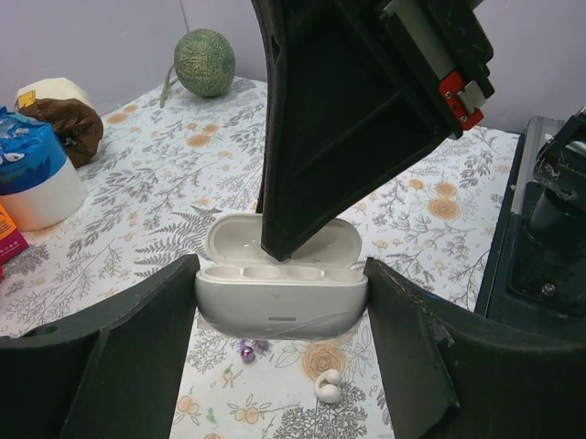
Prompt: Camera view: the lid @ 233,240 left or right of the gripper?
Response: left

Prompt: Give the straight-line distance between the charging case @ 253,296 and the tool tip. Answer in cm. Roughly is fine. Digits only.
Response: 3

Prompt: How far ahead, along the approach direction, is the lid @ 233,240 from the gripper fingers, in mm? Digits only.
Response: 12

